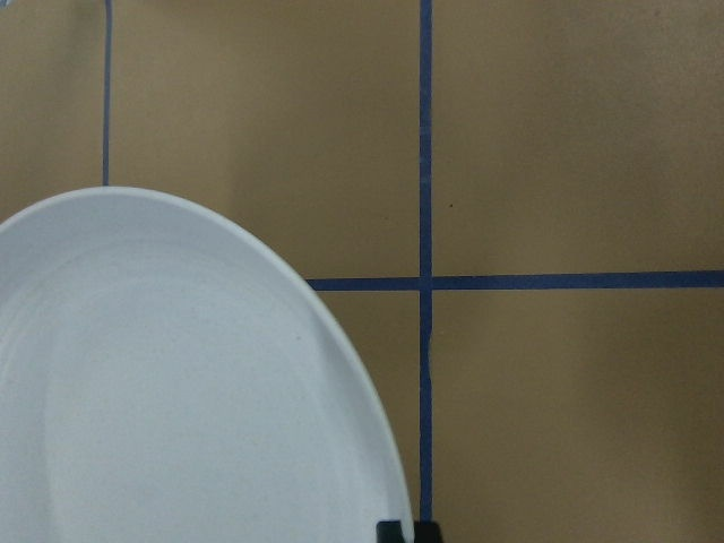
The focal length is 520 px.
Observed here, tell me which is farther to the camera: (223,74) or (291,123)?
(223,74)

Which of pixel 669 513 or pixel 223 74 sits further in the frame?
pixel 223 74

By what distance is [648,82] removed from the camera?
0.324m

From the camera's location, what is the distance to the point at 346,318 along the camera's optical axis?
16.79 inches

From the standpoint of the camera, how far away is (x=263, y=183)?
47.7cm

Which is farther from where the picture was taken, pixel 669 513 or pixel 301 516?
pixel 669 513

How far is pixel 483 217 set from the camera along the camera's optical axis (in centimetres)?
37.4

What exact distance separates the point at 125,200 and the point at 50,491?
12.2 cm

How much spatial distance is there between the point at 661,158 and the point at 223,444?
0.978 feet

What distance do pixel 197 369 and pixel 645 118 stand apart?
0.990ft

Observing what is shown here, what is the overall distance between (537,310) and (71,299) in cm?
27.6

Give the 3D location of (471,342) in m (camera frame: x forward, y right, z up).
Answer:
(0.375, 0.077, -0.052)

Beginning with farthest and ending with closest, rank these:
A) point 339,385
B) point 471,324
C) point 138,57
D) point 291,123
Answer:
point 138,57 > point 291,123 > point 471,324 > point 339,385

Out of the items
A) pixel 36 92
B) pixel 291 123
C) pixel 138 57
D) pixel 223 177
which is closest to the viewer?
pixel 291 123

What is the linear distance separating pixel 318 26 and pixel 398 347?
283mm

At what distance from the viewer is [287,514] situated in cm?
17.8

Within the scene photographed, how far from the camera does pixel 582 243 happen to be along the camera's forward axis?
0.341 metres

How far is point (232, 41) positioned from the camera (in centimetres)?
50.2

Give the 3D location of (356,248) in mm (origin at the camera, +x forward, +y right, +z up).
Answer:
(424, -5, 17)

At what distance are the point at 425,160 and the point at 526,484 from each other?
0.788 feet

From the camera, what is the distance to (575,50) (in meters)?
0.346

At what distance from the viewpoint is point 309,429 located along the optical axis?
178 mm

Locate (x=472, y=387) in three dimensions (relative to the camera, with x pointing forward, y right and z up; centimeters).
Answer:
(37.3, 7.8, -8.4)
